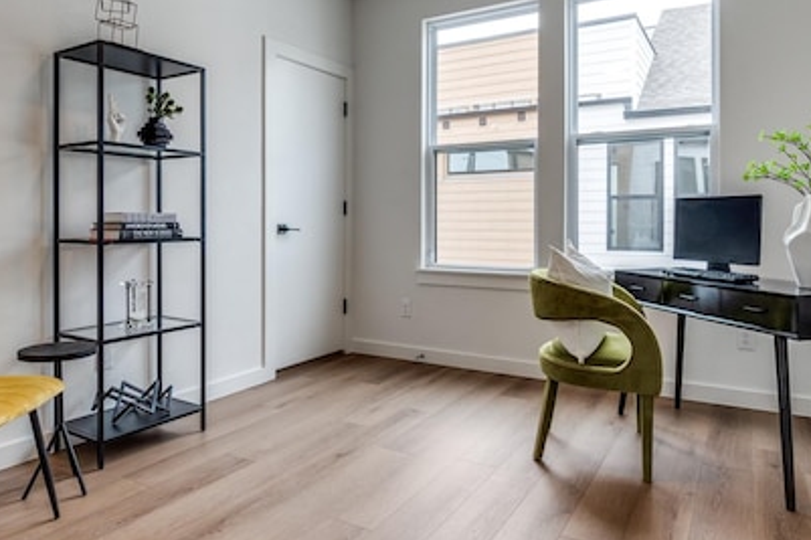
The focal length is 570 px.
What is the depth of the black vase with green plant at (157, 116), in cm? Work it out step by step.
Opposite edges: (166, 91), (155, 147)
Physical size ~ 28.5 cm
Apparent size = sqrt((166 - 155)**2 + (147 - 91)**2) = 57 px
Distance = focal length * physical size / apparent size = 570 * 28.5 / 57 = 285.0 cm
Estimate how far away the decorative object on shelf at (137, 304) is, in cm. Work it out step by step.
Opposite edges: (133, 278), (136, 329)
Physical size ~ 25.7 cm
Apparent size = sqrt((136 - 133)**2 + (329 - 278)**2) = 51 px
Distance = focal length * physical size / apparent size = 570 * 25.7 / 51 = 287.2 cm
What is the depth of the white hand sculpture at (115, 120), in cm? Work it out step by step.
Opposite edges: (114, 96), (114, 141)
Physical size ~ 21.4 cm
Apparent size = 141 - 96 = 45 px
Distance = focal length * physical size / apparent size = 570 * 21.4 / 45 = 271.1 cm
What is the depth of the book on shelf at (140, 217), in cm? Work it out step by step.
Opposite edges: (104, 217), (177, 217)
Physical size ~ 34.0 cm
Apparent size = 177 - 104 = 73 px
Distance = focal length * physical size / apparent size = 570 * 34.0 / 73 = 265.5 cm
